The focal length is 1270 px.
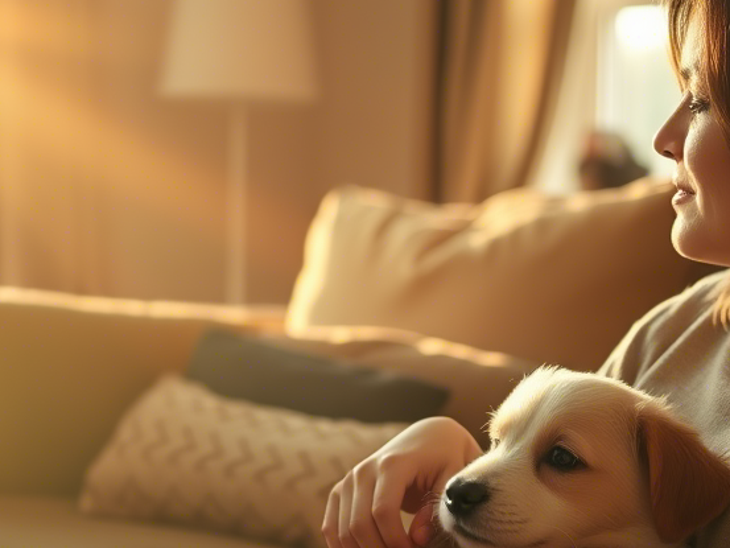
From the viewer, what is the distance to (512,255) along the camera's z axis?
7.87 feet

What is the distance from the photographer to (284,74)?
4.37m

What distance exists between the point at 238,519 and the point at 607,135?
2165 millimetres

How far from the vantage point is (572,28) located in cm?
433

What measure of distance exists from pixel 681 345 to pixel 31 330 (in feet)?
4.87

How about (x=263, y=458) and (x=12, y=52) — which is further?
(x=12, y=52)

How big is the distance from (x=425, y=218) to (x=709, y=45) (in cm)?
147

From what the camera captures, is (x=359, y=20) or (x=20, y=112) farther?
(x=359, y=20)

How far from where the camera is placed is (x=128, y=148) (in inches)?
187

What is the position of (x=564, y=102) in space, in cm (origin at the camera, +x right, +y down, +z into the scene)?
(72, -62, 458)

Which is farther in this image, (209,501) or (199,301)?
(199,301)

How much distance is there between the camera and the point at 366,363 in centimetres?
228

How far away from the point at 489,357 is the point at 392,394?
0.61 feet

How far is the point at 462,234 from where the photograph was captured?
2.56 metres

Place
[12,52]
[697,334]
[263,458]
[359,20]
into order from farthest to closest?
[359,20] > [12,52] > [263,458] > [697,334]

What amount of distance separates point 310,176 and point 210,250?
0.59m

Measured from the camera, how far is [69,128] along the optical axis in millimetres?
4482

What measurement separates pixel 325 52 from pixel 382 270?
2.90 m

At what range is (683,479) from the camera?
1138mm

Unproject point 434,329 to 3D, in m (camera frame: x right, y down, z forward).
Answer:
(0.14, 0.11, 2.44)

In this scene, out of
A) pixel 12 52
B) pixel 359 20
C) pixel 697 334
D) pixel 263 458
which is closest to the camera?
pixel 697 334

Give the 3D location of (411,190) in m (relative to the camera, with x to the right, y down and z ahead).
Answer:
(0.17, -0.31, 4.68)

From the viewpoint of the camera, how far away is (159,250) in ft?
16.0
